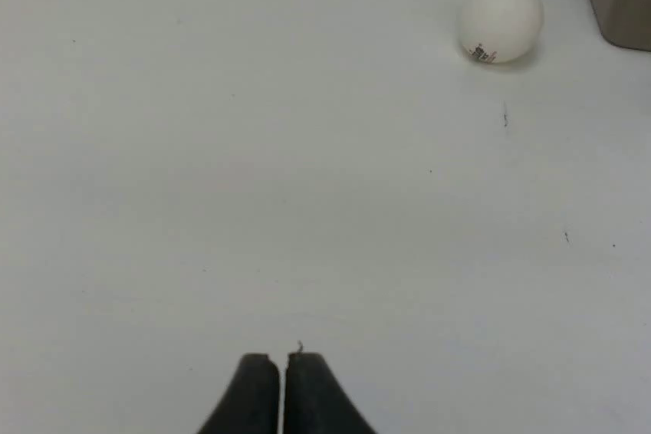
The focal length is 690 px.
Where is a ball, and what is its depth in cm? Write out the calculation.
Location: (499, 30)
Edge pixels: (459, 20), (543, 20)
Size in pixels = 543 - 459 = 84 px
Actual size: about 3.8 cm
Depth = focal length * actual size / size in pixels = 690 * 3.8 / 84 = 31.2 cm
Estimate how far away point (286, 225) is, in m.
0.275
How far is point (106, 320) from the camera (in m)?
0.242
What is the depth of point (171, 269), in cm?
25.7
